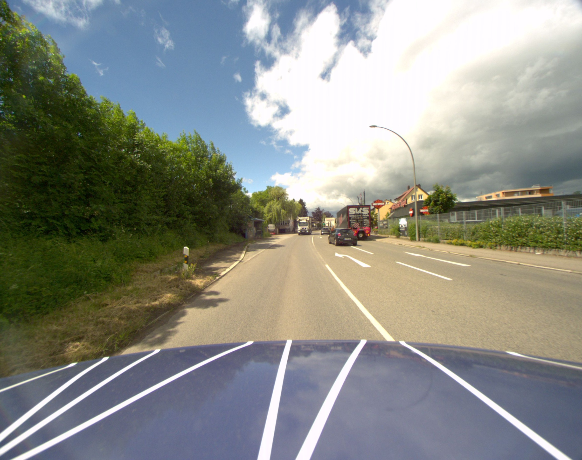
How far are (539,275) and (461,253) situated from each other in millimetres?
4961

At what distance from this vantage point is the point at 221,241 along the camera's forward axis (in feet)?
68.6

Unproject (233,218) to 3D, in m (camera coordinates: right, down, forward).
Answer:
(-7.19, -1.44, 27.35)

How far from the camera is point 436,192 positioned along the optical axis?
19.8 metres

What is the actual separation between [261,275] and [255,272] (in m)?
0.75

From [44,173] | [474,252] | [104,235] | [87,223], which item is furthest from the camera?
[474,252]

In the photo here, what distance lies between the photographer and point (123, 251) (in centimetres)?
699

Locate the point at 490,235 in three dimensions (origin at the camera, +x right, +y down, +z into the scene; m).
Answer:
(10.63, 0.30, 11.77)

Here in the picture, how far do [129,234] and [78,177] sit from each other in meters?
3.66

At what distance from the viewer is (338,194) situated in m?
49.9

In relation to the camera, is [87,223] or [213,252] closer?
[87,223]

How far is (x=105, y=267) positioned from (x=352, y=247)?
49.1 feet

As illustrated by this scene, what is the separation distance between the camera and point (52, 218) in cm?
591

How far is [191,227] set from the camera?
1423 centimetres

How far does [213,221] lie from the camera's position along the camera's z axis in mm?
18225

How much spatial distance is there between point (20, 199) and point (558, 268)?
640 inches

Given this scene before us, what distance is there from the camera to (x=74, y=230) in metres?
7.16

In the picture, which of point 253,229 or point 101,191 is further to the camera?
point 253,229

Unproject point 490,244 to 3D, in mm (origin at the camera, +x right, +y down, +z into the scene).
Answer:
(10640, 771, 11761)

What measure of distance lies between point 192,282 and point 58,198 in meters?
4.47

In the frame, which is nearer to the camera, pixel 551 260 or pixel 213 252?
pixel 551 260

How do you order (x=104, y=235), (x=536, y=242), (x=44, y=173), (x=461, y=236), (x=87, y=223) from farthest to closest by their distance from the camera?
(x=461, y=236) → (x=536, y=242) → (x=104, y=235) → (x=87, y=223) → (x=44, y=173)

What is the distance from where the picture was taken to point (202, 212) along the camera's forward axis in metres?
16.6
